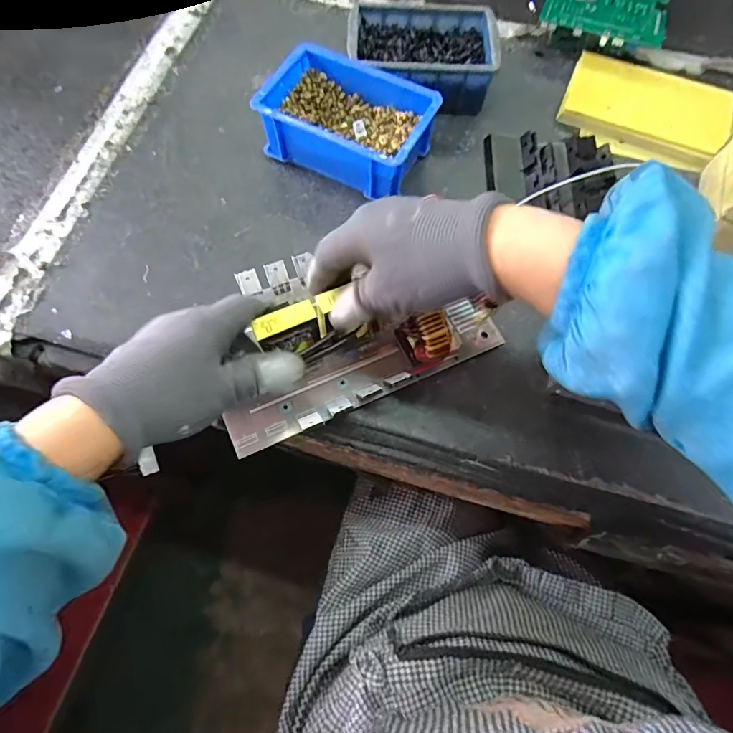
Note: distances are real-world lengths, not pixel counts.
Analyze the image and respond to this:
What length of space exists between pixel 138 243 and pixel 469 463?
1.131 feet

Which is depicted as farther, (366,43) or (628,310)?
(366,43)

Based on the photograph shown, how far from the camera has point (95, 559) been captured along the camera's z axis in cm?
21.8

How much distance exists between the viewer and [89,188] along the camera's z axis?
0.444 metres

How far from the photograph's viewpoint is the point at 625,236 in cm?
20.1

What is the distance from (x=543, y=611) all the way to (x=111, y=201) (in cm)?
56.6

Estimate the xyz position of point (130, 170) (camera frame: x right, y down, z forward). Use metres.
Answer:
(-0.230, -0.192, 0.454)

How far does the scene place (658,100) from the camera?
0.502 m

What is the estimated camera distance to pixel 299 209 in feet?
1.443

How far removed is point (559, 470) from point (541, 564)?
0.711 ft

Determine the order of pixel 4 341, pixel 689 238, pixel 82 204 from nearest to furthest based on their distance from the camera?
pixel 689 238
pixel 4 341
pixel 82 204

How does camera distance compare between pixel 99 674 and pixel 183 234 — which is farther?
pixel 99 674

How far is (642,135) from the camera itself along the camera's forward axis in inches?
19.34

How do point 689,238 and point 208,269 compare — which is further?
point 208,269

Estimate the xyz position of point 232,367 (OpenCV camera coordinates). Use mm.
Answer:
(-81, 1, 281)

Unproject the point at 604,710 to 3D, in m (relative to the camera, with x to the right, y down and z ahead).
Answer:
(0.162, 0.234, 0.317)

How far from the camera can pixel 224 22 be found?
1.812ft

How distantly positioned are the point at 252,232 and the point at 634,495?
1.252 feet

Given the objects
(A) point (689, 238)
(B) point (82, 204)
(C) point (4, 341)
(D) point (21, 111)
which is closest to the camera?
(A) point (689, 238)

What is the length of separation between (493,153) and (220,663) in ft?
3.469

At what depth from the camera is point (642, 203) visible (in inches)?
7.82

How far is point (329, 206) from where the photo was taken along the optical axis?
1.448 feet

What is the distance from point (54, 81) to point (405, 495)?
0.584m
